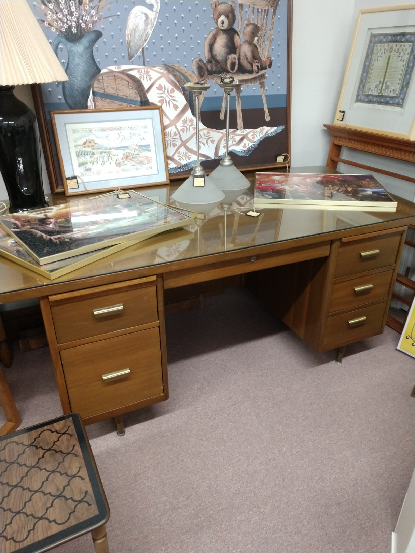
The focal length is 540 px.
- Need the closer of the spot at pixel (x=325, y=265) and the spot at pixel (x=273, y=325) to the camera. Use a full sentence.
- Between the spot at pixel (x=325, y=265) and the spot at pixel (x=273, y=325), the lens is nearest to the spot at pixel (x=325, y=265).
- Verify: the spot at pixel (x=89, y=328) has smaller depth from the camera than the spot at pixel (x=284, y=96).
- Yes
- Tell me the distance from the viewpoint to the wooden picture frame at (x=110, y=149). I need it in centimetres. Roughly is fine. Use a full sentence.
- The distance between the camera and the wooden picture frame at (x=110, y=149) comes out to 223 cm.
